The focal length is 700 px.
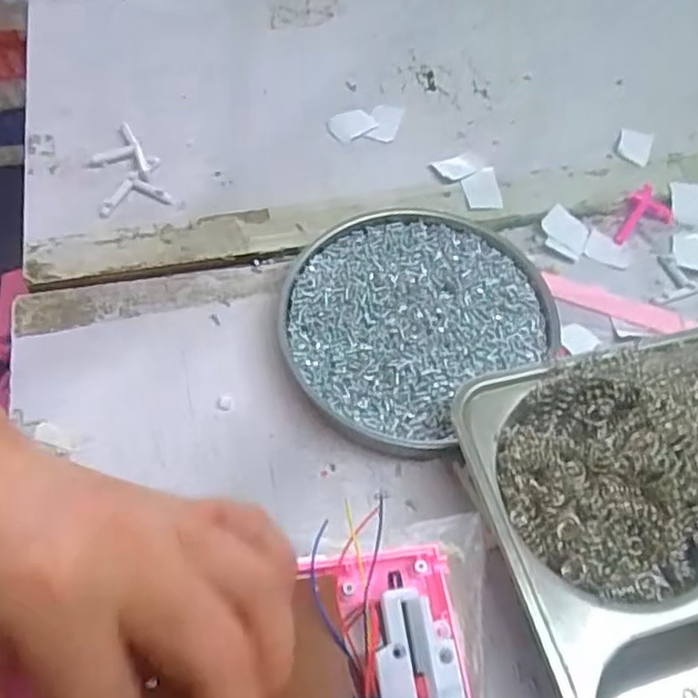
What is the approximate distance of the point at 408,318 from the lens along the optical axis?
1.164 feet

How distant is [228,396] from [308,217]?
115mm

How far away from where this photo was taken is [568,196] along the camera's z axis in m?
0.411

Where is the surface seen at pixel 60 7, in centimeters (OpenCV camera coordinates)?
(-20.5, -24.3, 49.6)

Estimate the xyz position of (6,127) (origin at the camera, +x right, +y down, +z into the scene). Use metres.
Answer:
(-0.593, -0.382, 1.206)

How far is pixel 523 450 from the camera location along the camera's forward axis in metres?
0.294

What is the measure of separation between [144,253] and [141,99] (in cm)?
12.4

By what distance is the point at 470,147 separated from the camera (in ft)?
1.413

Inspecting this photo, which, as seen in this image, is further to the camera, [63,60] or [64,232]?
[63,60]

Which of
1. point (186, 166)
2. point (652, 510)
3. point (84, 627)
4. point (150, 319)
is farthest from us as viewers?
point (186, 166)

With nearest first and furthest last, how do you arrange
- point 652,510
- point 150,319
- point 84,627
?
1. point 84,627
2. point 652,510
3. point 150,319

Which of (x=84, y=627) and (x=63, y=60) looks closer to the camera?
(x=84, y=627)

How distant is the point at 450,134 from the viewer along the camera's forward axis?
43.8 cm

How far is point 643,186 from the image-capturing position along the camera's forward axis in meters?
0.417

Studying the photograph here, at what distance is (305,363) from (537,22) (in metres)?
0.328

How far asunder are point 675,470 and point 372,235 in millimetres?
187

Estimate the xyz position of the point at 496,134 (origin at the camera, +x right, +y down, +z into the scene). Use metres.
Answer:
(0.093, -0.135, 0.438)

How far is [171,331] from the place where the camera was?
0.361m

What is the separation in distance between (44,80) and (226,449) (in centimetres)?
28.2

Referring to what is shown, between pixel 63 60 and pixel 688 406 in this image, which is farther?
pixel 63 60

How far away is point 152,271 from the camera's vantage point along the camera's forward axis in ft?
1.233

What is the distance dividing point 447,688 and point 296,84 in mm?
364

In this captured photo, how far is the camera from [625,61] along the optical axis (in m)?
0.479
